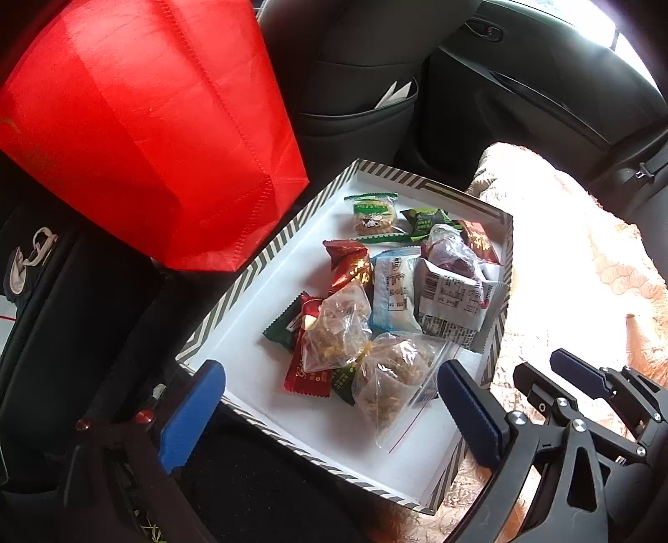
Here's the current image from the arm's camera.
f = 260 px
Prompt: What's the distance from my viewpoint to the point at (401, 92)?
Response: 0.331 m or so.

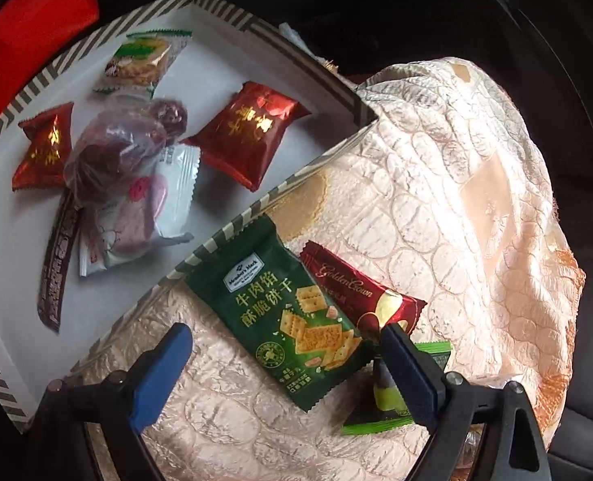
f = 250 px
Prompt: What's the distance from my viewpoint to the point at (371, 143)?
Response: 0.161 m or so.

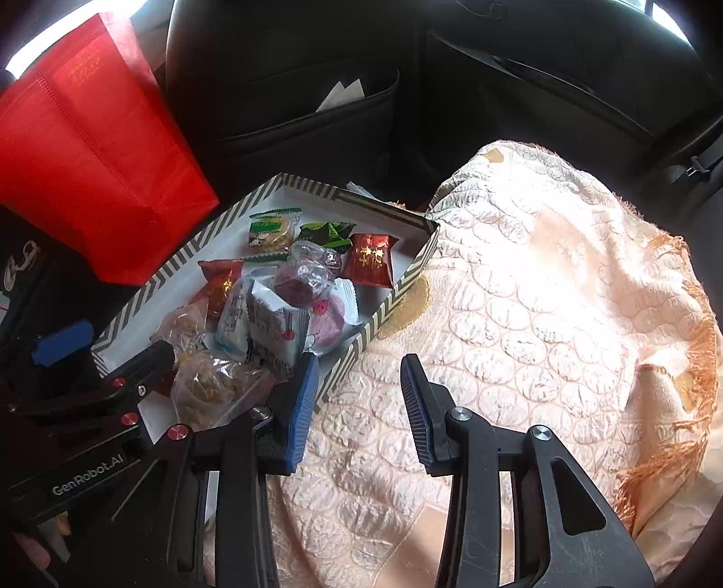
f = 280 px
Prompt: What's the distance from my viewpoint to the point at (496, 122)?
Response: 0.501 m or so.

